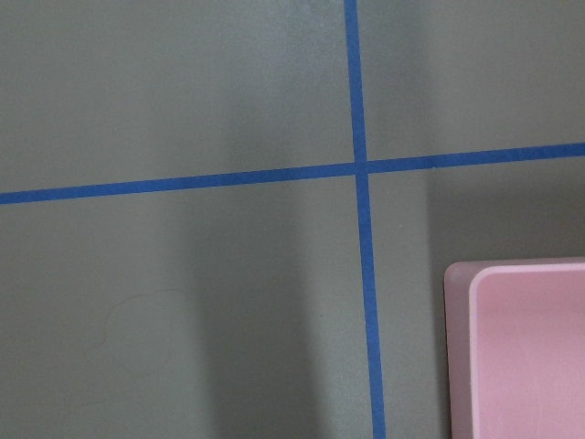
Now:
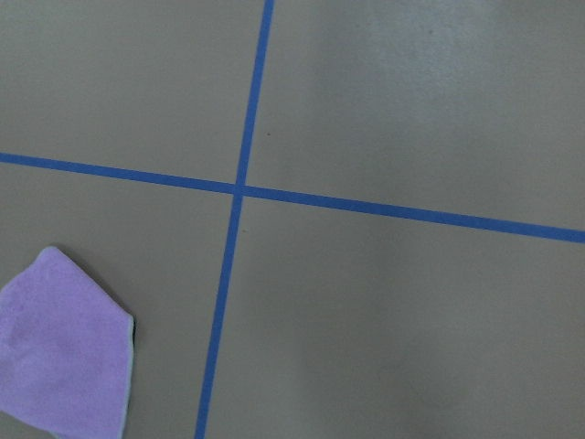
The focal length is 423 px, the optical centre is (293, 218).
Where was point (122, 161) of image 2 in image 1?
out of view
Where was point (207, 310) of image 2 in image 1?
out of view
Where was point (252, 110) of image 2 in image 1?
out of view
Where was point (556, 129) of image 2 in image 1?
[132, 69]
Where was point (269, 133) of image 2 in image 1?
out of view
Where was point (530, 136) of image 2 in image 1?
[112, 82]
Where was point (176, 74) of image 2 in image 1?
out of view
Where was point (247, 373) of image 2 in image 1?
out of view
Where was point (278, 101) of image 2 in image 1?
out of view
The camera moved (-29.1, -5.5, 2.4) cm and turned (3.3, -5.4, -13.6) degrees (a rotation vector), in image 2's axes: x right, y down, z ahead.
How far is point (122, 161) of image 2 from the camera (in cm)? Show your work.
Match in image 1: out of view, so can't triangulate
Depth ≈ 42.8 cm
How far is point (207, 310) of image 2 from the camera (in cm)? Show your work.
Match in image 1: out of view, so can't triangulate
Depth ≈ 39.7 cm
